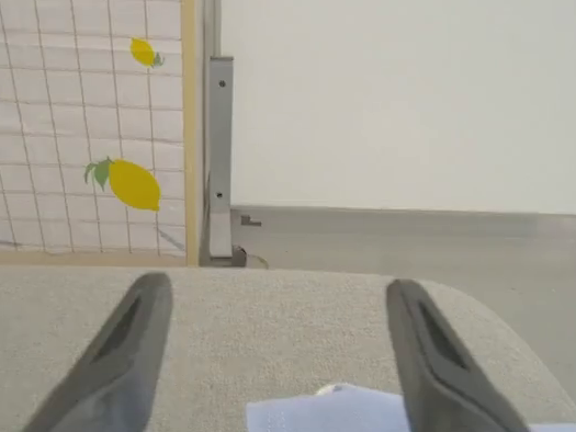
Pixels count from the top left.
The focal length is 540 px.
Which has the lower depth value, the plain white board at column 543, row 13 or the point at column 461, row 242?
plain white board at column 543, row 13
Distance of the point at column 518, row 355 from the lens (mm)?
386
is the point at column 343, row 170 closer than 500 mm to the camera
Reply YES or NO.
NO
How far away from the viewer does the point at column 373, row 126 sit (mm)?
1023
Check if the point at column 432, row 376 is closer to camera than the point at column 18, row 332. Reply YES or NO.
YES
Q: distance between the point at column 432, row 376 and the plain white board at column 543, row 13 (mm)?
1025
